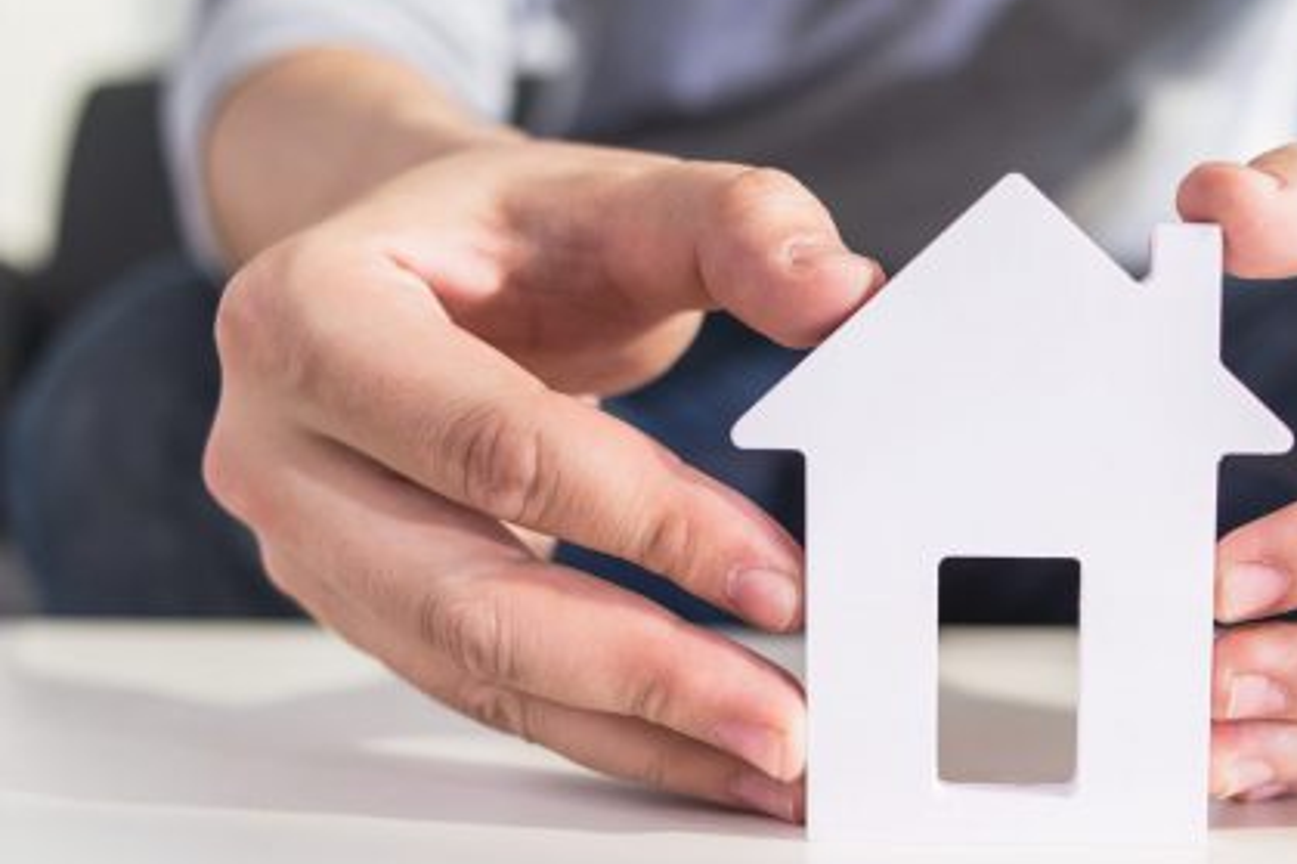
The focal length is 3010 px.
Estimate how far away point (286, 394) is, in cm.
52.6
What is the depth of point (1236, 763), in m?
0.508
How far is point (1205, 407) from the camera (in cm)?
47.9
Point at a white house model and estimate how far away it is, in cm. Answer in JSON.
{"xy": [1019, 469], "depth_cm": 48.2}
